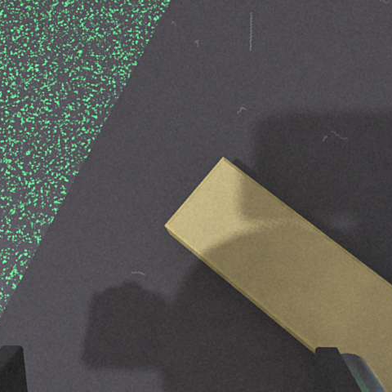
[request] Is the block at (309,280) at a distance of less than 8 centimetres from the tips of the gripper fingers?
[reply] Yep
